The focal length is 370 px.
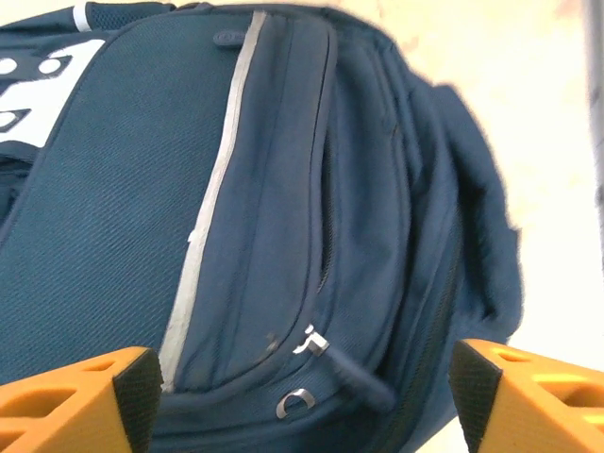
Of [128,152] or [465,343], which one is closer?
[465,343]

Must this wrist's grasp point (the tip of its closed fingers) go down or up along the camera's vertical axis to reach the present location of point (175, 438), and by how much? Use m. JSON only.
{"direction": "down", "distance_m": 0.044}

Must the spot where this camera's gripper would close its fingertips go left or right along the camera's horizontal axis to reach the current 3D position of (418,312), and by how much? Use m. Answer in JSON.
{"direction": "right", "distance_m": 0.048}

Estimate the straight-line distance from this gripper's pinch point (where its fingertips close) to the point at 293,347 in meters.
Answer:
0.040

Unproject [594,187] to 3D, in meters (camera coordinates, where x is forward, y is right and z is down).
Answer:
(0.218, 0.177, -0.022)

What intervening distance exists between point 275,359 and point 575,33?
0.323 metres

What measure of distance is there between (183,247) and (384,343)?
0.295 ft

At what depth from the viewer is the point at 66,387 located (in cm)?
7.1

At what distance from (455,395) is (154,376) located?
0.250 ft

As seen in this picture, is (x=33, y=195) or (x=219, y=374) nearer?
(x=219, y=374)

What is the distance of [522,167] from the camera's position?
23.3 cm

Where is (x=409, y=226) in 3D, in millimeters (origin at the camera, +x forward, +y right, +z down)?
(161, 49, 1)

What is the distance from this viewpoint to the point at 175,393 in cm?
12.4

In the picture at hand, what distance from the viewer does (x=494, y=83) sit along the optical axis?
26.7 centimetres

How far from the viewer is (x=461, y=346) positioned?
87 mm

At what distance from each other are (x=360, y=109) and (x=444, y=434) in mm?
166

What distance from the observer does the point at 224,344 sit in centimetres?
13.1

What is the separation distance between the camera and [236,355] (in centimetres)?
13.0

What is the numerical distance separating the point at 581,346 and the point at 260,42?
0.232 m

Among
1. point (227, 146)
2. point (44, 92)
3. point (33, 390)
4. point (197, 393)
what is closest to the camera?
point (33, 390)

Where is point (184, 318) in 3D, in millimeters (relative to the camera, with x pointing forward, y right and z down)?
(134, -41, 34)

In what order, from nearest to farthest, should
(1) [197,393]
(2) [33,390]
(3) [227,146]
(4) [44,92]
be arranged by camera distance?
1. (2) [33,390]
2. (1) [197,393]
3. (3) [227,146]
4. (4) [44,92]

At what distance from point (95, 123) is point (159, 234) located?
0.087 m

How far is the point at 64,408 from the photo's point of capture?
0.064 metres

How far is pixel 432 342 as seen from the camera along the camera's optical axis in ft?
0.469

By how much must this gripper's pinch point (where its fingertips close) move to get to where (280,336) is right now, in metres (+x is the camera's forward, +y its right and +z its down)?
(0.038, -0.007, 0.006)

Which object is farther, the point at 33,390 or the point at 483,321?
the point at 483,321
